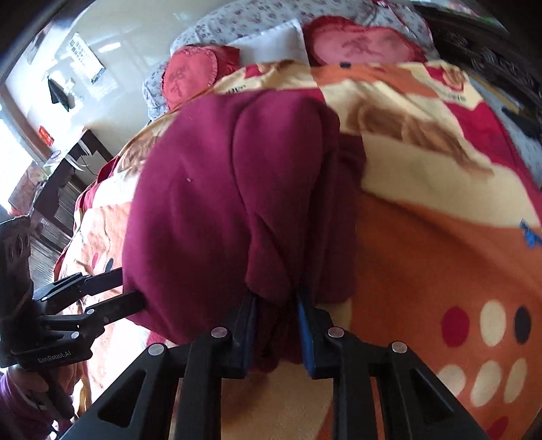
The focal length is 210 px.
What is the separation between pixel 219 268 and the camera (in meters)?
0.122

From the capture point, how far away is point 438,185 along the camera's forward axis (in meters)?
0.146

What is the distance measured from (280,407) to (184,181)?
182 mm

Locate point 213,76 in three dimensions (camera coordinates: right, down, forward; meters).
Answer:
(-0.186, -0.515, 0.487)

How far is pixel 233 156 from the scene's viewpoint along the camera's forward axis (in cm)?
12.0

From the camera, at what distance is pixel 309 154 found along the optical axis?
0.375 ft

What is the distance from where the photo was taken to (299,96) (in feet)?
0.400

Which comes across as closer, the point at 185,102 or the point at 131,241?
the point at 131,241

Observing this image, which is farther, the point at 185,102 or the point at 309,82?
the point at 185,102

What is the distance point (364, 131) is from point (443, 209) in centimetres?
15.0

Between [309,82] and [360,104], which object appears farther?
[309,82]

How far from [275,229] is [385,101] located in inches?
12.28

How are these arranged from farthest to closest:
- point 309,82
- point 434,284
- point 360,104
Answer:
point 309,82 → point 360,104 → point 434,284

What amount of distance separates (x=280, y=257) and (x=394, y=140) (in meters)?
0.180

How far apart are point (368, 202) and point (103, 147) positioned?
2107 mm

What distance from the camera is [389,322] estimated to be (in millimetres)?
128

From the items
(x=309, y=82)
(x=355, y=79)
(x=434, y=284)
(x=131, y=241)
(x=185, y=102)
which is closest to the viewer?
(x=434, y=284)

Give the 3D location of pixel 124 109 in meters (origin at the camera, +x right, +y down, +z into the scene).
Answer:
(-1.098, -0.974, 1.026)

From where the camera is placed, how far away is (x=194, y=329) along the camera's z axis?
0.402ft

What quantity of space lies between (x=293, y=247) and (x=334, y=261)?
0.040m

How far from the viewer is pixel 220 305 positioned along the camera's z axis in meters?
0.120

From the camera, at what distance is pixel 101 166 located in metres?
1.398

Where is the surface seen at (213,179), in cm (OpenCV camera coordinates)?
(-3.9, -3.9, 12.9)
